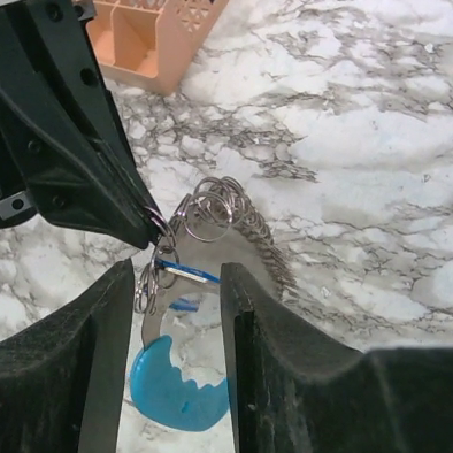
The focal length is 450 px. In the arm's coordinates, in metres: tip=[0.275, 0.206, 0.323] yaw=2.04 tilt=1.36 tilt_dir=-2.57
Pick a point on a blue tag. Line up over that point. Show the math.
Blue tag: at (170, 401)
Spot straight below the gripper: (332, 370)
Offset right in the picture ≈ -0.048 m
Offset up in the picture ≈ -0.035 m
Picture right, in the arm's axes = (cos(yaw), sin(yaw)) = (cos(2.04), sin(2.04)) = (-0.452, 0.892)
Picture up, in the arm's axes = (-sin(yaw), cos(yaw)) = (-0.892, -0.452)
Move = offset right × picture right + offset up × picture up = -0.048 × (-0.452, 0.892) + (-0.035) × (-0.892, -0.452) = (0.053, -0.027) m
Target = tip + move = (0.275, 0.206) + (0.053, -0.027) = (0.328, 0.179) m
Distance to move = √(0.053² + (-0.027)²) = 0.059 m
Lined up before moving (within 0.02 m)? 0.059 ≥ 0.02, so no
